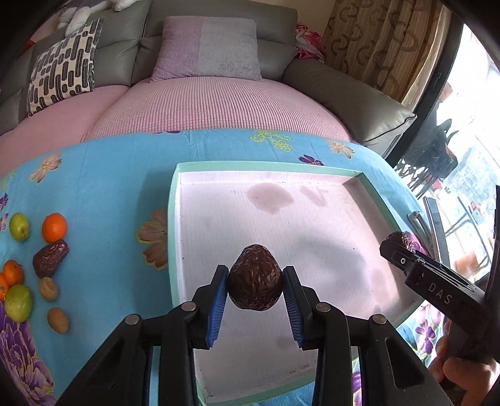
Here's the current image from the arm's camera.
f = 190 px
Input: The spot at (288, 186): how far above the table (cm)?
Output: 0.0cm
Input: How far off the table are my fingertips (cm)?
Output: 4.4cm
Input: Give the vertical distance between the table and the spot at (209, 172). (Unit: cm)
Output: 1.9cm
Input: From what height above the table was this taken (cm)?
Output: 16.8cm
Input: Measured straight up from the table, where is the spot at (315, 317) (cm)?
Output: 9.3cm
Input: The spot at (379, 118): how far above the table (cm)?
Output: 8.1cm
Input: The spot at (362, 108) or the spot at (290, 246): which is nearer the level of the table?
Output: The spot at (290, 246)
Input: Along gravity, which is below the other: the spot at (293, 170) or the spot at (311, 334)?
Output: The spot at (293, 170)
